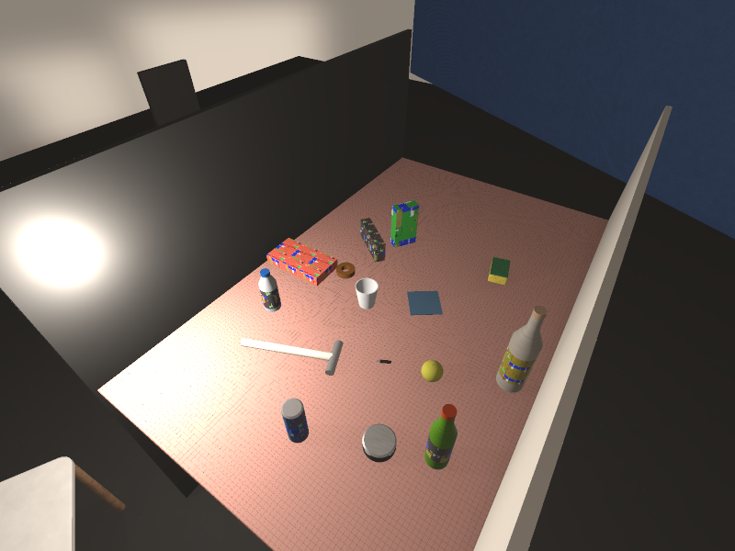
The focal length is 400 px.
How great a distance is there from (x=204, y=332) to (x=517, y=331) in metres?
0.936

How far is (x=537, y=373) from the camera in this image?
45.85 inches

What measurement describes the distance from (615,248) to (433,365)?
535mm

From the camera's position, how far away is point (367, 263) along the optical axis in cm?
151.8

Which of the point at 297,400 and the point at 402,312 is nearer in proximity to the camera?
the point at 297,400

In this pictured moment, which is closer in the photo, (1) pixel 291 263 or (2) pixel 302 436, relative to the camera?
(2) pixel 302 436

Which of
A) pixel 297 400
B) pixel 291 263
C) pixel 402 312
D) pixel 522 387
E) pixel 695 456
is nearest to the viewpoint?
pixel 297 400

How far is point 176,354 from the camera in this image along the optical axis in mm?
1214

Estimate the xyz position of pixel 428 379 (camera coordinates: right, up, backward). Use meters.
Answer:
(0.171, -0.291, -1.118)

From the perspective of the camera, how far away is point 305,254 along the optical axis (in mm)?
1493

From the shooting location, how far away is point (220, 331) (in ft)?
4.197

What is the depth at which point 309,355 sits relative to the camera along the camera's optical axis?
1189 mm

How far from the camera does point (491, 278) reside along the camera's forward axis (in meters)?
1.430

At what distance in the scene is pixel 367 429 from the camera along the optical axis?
1.005 meters

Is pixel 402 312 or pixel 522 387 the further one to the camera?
pixel 402 312

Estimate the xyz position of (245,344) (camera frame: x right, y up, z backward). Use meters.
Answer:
(-0.370, -0.211, -1.217)

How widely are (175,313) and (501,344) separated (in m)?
1.018

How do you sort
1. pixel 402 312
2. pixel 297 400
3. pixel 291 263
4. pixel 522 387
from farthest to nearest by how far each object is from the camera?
pixel 291 263 > pixel 402 312 > pixel 522 387 > pixel 297 400

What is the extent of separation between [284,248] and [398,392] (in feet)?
2.338

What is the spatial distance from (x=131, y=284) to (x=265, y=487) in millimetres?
637

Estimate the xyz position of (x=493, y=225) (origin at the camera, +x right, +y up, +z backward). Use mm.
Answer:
(534, 212, -1694)

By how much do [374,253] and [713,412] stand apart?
190.0cm

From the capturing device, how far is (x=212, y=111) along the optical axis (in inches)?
42.85
